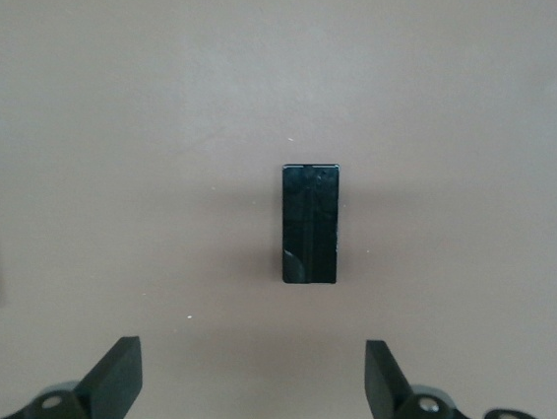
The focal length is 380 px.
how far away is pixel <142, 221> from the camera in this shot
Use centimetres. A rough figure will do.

50cm

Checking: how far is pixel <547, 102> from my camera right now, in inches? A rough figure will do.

18in

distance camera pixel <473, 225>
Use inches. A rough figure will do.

19in

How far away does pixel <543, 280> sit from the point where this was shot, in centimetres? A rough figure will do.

50cm

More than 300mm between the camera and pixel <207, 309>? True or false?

true

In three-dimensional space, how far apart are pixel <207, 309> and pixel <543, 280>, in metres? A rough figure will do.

0.45m

